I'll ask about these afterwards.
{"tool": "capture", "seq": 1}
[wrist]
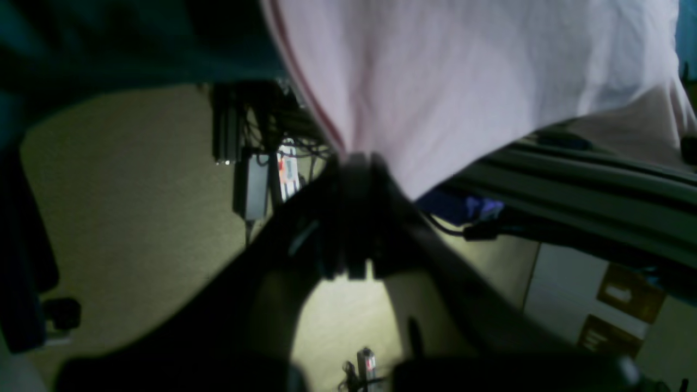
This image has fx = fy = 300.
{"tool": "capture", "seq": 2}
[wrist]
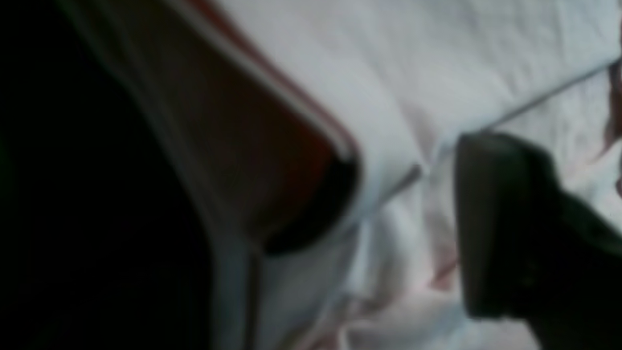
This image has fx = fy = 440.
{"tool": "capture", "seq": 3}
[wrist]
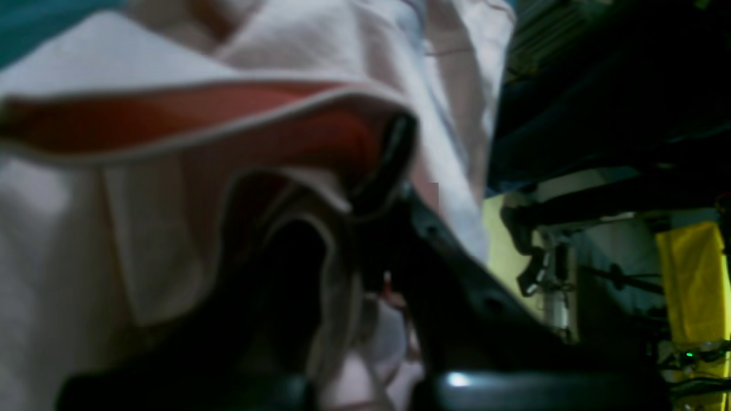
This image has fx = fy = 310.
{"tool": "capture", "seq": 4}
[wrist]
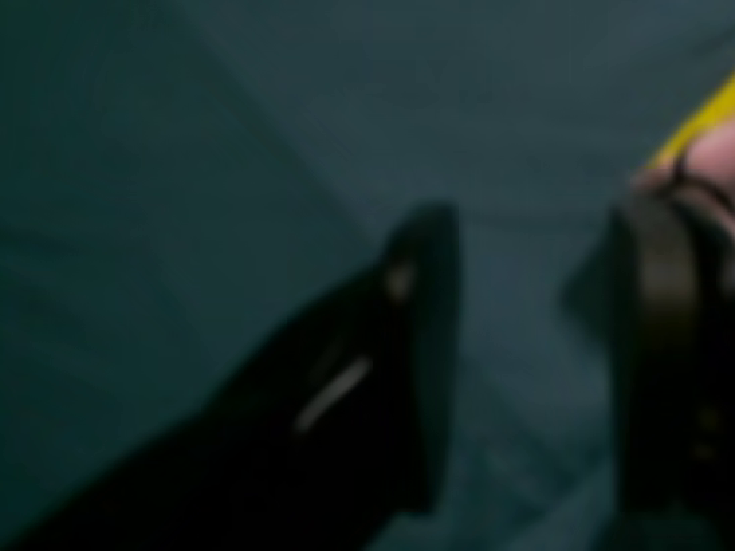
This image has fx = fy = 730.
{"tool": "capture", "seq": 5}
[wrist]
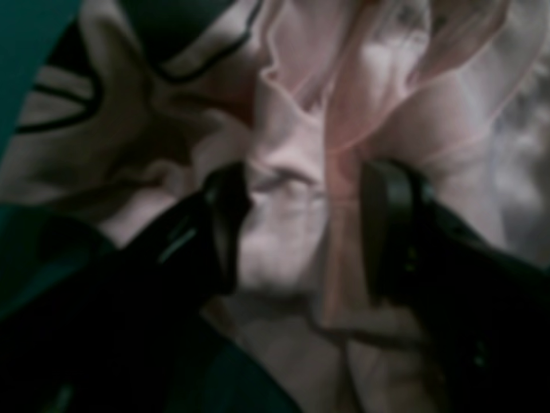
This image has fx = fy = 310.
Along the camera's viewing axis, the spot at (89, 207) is 0.11 m out.
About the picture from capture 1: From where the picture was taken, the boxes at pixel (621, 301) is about 2.43 m away.
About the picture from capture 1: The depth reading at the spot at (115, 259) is 0.86 m.
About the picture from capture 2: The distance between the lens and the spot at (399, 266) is 0.13 m.
